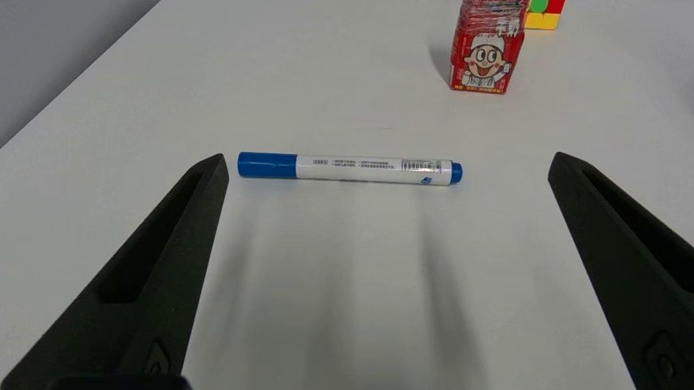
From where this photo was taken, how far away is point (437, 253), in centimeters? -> about 23.5 cm
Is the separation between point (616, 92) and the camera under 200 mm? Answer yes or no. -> no
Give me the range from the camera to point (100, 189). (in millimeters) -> about 274 mm
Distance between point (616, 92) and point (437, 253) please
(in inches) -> about 10.6 in
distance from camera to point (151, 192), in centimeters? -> about 27.3 cm
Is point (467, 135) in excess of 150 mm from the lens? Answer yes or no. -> yes
